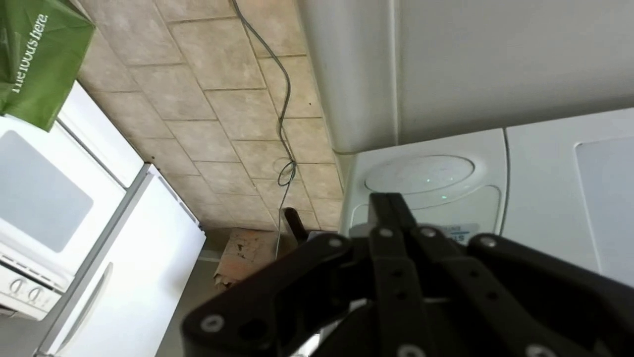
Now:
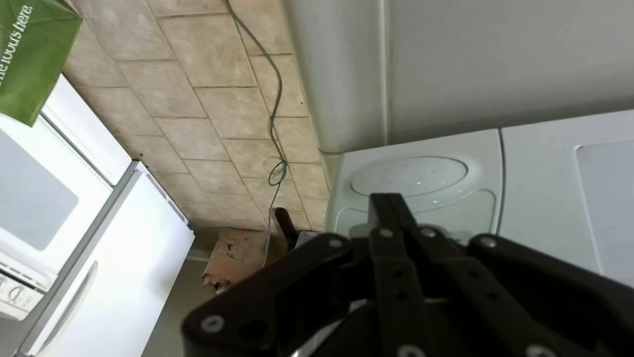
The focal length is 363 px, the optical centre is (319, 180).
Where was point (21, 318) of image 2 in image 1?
[40, 318]
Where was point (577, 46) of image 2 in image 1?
[576, 49]
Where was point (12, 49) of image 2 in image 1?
[29, 57]
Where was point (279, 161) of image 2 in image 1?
[288, 162]
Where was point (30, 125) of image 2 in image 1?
[47, 130]
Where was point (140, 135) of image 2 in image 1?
[151, 138]
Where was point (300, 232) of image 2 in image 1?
[310, 231]
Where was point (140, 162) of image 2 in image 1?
[152, 165]
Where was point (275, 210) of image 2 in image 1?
[285, 210]
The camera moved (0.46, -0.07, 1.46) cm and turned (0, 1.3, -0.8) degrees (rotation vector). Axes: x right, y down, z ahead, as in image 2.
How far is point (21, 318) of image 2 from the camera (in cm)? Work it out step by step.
Same point in image 1: (40, 318)
Lens distortion: small
Corrected for the turn = (40, 318) rotated by (0, -1.3, 0.8) degrees = (25, 316)
Shift in x = 25 - 21 = 4 px, too small to triangulate
Depth by eye ≈ 154.2 cm
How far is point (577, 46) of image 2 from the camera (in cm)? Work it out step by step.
Same point in image 1: (576, 49)
Lens distortion: small
Corrected for the turn = (576, 49) rotated by (0, -1.3, 0.8) degrees = (566, 55)
Shift in x = 566 - 577 = -11 px
Pixels from centre = 566 - 319 = 247 px
Depth = (focal length * move right - pixels from centre * move ahead) / shift = (363 * 0.46 - 247 * 1.46) / (-11) = (166.98 - 360.62) / (-11) = -193.64 / (-11) = 17.6 cm
